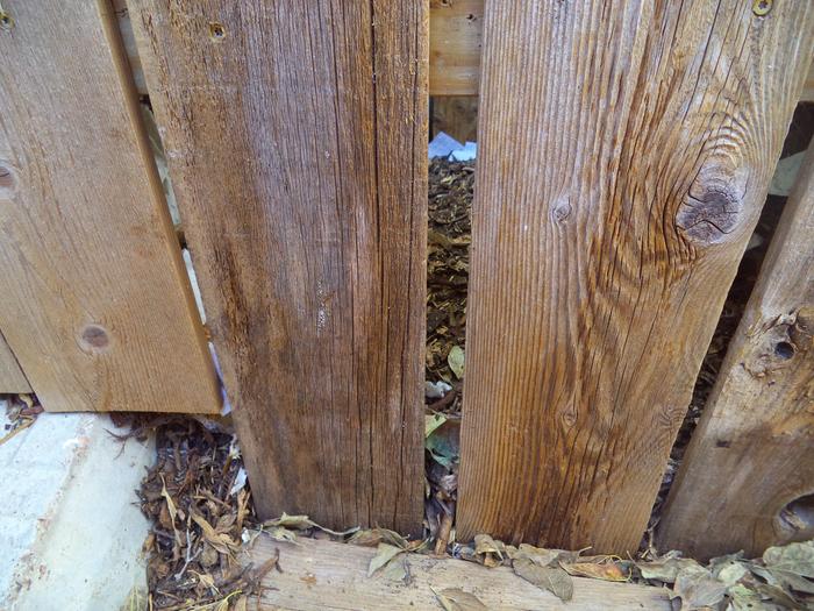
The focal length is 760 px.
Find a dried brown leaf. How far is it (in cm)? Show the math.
Pixel: (597, 570)
Opposite edges: (561, 565), (628, 575)
Size in pixels = sqrt((628 - 561)^2 + (575 - 565)^2) = 68 px
True size: about 5.0 cm
Distance = focal length * true size / size in pixels = 760 * 5.0 / 68 = 55.9 cm
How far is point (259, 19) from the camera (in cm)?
38.2
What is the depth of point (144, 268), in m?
0.464
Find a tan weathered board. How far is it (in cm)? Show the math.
Pixel: (428, 574)
Opposite edges: (247, 560), (669, 602)
Size in pixels = sqrt((669 - 247)^2 + (602 - 560)^2) = 424 px
True size: about 30.1 cm
Distance = focal length * true size / size in pixels = 760 * 30.1 / 424 = 54.0 cm
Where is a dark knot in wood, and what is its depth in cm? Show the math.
Pixel: (712, 207)
Opposite edges: (693, 242), (730, 173)
Size in pixels = sqrt((730 - 693)^2 + (242 - 173)^2) = 78 px
True size: about 4.2 cm
Distance = focal length * true size / size in pixels = 760 * 4.2 / 78 = 40.9 cm
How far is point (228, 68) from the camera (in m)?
0.394
